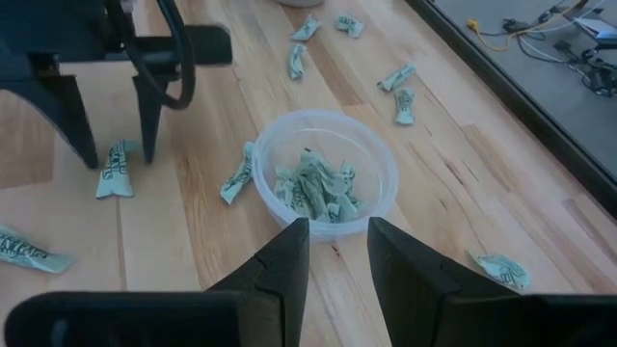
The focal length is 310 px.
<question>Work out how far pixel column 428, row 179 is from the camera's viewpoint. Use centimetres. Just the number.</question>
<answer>30.4</answer>
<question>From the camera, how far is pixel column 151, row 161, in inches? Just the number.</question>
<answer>10.1</answer>
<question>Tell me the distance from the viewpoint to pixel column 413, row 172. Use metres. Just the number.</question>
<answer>0.306</answer>
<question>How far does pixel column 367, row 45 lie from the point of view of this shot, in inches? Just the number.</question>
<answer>16.5</answer>
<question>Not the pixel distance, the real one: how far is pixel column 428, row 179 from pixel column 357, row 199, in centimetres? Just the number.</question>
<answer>9.0</answer>
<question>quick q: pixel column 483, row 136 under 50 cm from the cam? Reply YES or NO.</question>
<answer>YES.</answer>
